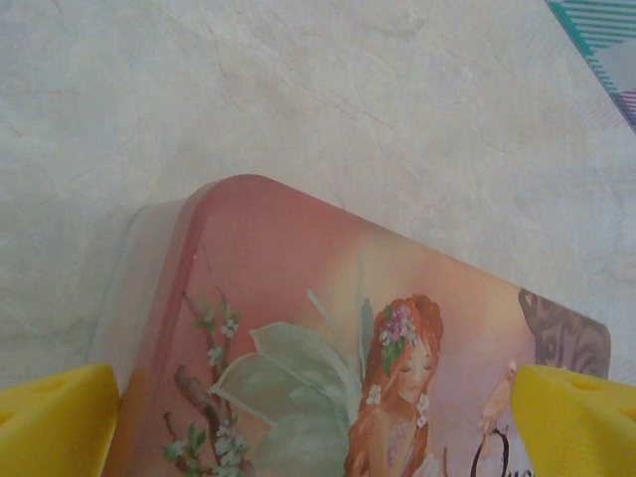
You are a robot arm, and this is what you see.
From the look of it, the point at (60, 32) is 0.136 metres from the camera.
In camera coordinates, the point at (39, 242) has a depth of 0.133 metres.
The depth at the point at (30, 96) is 0.131 metres.
Between the point at (449, 144) and the point at (123, 433), the one that comes first in depth is the point at (123, 433).
Relative to the camera, the point at (228, 347) sits at a depth of 0.084 metres.
The 3D distance between the point at (228, 347) and the point at (123, 433) comes to 0.029 metres.
The point at (344, 407) lies at roughly 0.100 metres from the camera.
distance from the point at (449, 144) to the point at (30, 96) is roughly 0.232 metres
